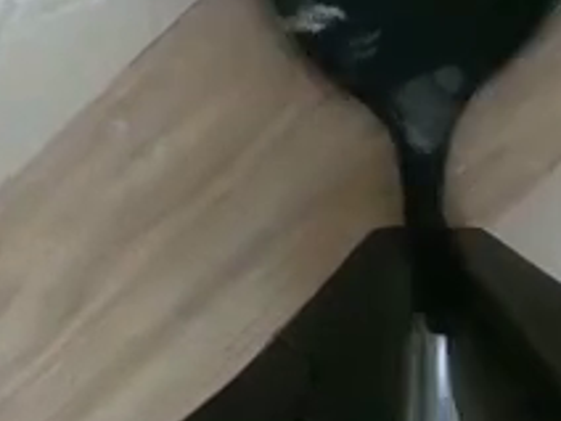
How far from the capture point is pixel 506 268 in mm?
91

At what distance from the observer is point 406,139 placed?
92mm

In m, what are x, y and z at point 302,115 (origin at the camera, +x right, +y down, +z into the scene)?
(0.003, -0.010, 0.093)

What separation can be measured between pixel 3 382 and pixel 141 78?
41 mm

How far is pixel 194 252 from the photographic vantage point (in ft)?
0.332

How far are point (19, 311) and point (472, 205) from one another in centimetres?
5.3

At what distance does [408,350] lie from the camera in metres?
0.080

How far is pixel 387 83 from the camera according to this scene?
0.292ft

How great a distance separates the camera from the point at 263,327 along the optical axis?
0.105 meters

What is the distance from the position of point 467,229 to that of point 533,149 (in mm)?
14

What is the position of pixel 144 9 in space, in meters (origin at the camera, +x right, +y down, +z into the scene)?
(-0.014, -0.021, 0.090)

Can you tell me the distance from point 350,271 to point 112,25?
0.119 feet

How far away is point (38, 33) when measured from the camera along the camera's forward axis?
0.298 ft

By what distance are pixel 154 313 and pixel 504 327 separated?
0.043 metres

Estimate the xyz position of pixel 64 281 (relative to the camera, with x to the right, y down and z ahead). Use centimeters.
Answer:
(-2.4, 0.8, 10.2)

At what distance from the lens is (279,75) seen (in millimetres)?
91

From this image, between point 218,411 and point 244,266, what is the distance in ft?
0.125

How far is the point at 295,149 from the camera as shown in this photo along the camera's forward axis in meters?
0.095
